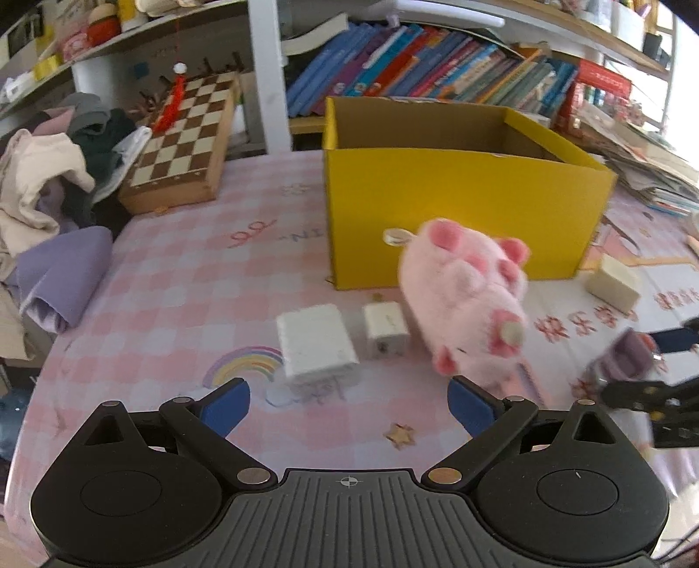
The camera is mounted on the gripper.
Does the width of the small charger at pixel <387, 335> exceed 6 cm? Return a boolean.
False
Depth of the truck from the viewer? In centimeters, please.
16.1 cm.
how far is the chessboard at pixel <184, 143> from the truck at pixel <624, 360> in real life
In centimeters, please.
54.6 cm.
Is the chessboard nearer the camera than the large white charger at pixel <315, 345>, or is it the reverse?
The large white charger.
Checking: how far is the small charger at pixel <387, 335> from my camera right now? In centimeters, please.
20.5 cm.
